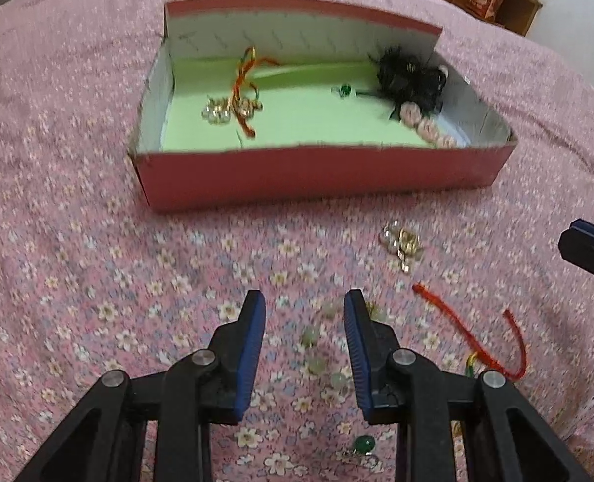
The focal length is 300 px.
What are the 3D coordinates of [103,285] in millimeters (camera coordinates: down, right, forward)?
(26, -106, 142)

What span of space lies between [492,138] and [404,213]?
0.421 ft

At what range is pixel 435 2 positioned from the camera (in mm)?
790

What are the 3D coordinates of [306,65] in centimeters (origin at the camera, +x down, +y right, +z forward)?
(-16.8, 0.8, 25.7)

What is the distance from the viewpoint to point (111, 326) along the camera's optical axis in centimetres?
13.4

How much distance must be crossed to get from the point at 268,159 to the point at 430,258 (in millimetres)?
119

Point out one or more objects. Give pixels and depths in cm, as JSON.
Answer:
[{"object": "gold charm", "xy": [400, 241], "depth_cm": 18.4}, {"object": "red box", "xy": [317, 177], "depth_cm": 16.7}]

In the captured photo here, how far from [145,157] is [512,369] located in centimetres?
24.6

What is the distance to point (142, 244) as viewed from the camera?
6.22 inches

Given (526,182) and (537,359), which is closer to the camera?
(537,359)

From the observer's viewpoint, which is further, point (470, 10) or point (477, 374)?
point (470, 10)

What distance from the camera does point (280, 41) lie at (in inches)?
9.25

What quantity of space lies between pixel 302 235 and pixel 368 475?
5.42 inches

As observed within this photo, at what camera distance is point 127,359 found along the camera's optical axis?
12.7cm

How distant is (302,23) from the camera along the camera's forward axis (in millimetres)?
222

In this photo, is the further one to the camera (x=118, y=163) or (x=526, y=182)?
(x=526, y=182)

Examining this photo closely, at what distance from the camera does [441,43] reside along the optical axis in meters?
0.36

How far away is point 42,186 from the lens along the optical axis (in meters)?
0.16
